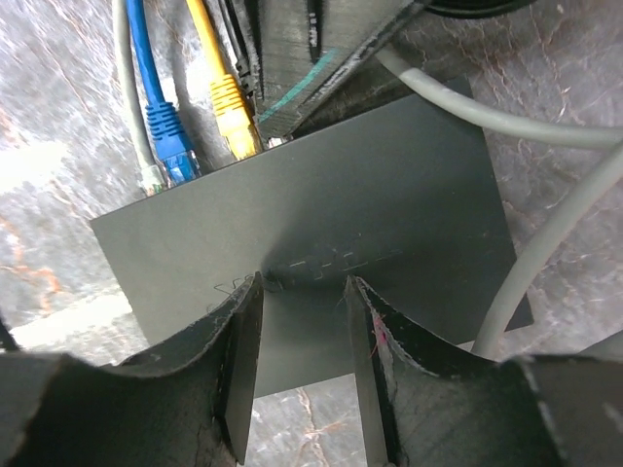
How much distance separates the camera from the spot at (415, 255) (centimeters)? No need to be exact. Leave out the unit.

15

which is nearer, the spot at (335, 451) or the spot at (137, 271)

spot at (137, 271)

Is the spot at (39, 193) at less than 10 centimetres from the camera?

no

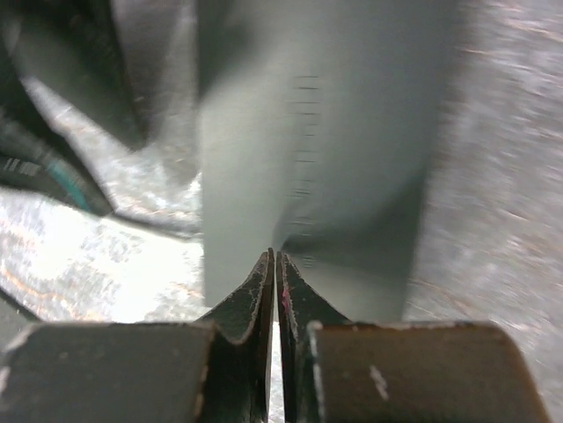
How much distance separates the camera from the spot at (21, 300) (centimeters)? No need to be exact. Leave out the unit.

26

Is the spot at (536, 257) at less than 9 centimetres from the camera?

no

